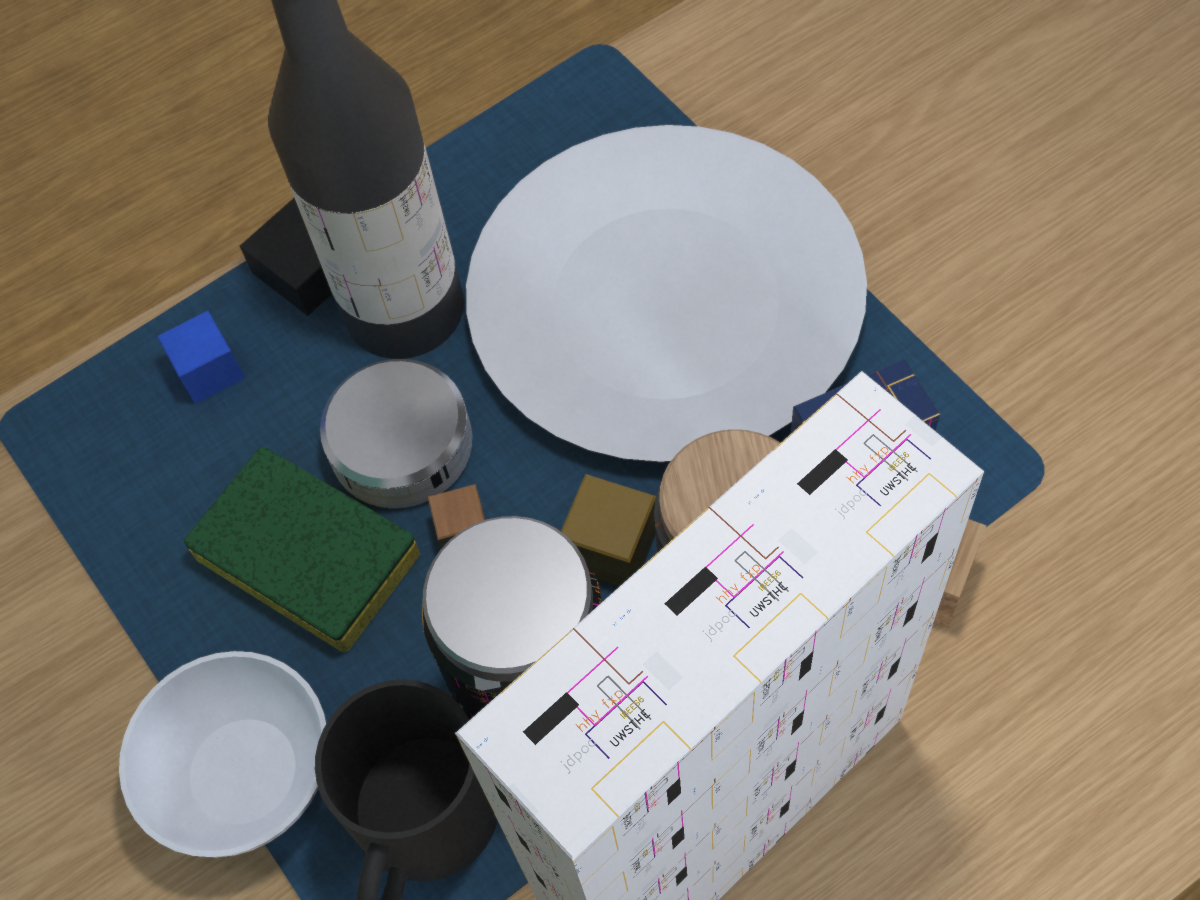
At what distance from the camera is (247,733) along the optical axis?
848mm

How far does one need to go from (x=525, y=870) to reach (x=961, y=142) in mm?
558

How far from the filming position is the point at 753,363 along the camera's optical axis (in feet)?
3.065

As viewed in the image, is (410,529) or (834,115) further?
(834,115)

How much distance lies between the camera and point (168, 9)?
7.088 feet

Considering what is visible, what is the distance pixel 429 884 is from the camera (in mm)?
808

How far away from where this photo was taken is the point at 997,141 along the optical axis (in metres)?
1.006

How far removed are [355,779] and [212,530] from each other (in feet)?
0.558

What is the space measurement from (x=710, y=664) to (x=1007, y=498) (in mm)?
397

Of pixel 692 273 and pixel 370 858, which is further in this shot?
pixel 692 273

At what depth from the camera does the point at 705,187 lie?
38.99 inches

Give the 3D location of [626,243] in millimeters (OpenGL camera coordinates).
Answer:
(17, 130, -981)

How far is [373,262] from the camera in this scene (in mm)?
865

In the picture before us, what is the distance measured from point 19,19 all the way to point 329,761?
5.679 feet

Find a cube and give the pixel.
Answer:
(455, 512)

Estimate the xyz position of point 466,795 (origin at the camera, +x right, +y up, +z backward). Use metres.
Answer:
(-0.063, -0.164, -0.739)

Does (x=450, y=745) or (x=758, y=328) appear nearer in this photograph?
(x=450, y=745)

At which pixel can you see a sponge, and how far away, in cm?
[303,548], 87.4 cm

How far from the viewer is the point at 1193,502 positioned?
88.0 centimetres
